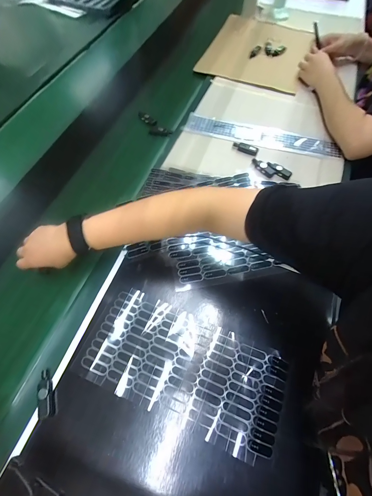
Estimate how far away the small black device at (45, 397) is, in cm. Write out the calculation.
Endpoints: (45, 369), (47, 417)
Real size ≈ 6.5 cm
Size in pixels = √((47 - 45)² + (417 - 369)²) = 48 px
Focal length ≈ 250 px
Distance = focal length · real size / size in pixels = 250 · 6.5 / 48 = 33.9 cm
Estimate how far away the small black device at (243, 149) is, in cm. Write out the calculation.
Endpoints: (232, 144), (257, 152)
Real size ≈ 5.9 cm
Size in pixels = √((257 - 232)² + (152 - 144)²) = 26 px
Distance = focal length · real size / size in pixels = 250 · 5.9 / 26 = 56.7 cm
